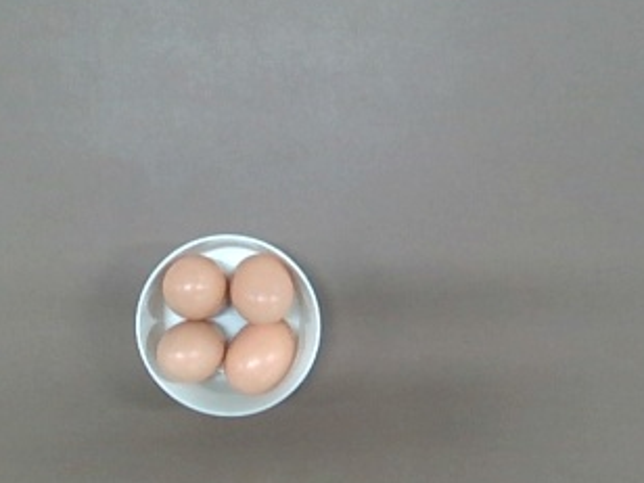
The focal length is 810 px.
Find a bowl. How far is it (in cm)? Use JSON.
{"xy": [226, 249], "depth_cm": 54.5}
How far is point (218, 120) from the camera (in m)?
0.554
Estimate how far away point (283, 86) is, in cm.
55.1
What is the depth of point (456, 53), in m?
0.547
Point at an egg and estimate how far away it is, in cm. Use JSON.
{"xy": [258, 360], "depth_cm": 52.0}
